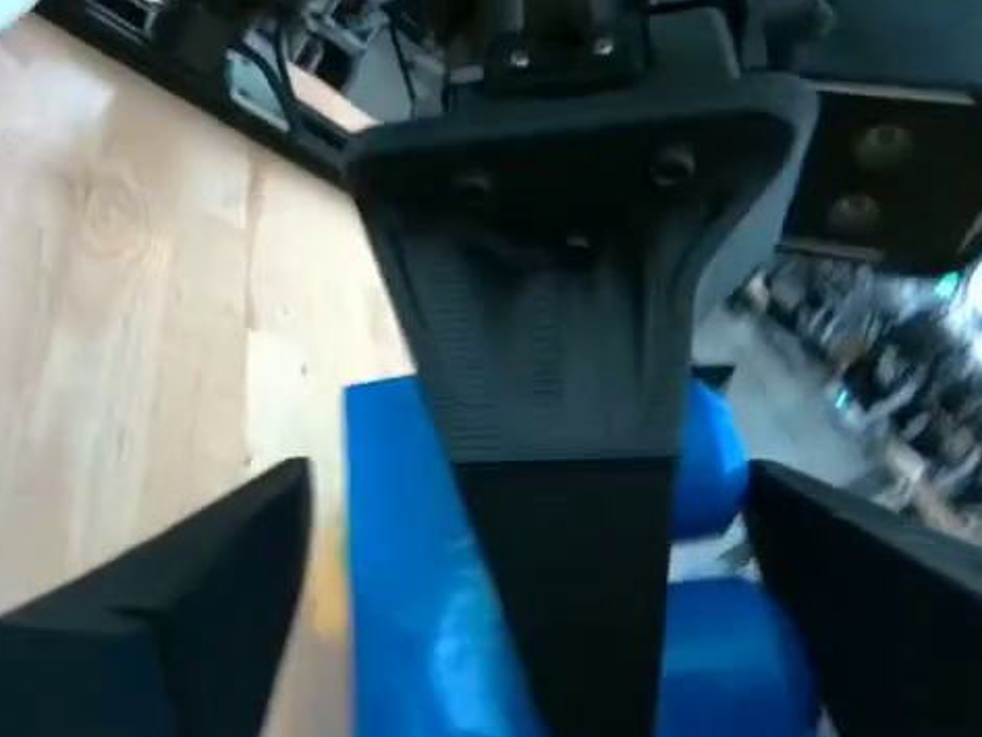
Q1. In this wrist-cam shot, is the block @ (405, 513) on the left or the right side of the fingers?
A1. Pretty sure it's left.

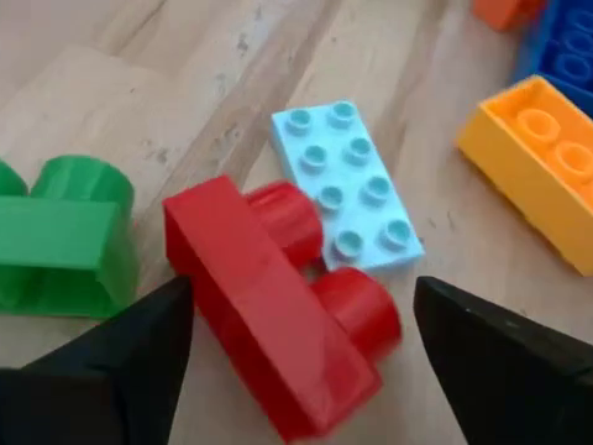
Q2. In this wrist-cam shot, is the pale blue plate @ (349, 186) on the left or the right side of the fingers?
A2. Pretty sure it's right.

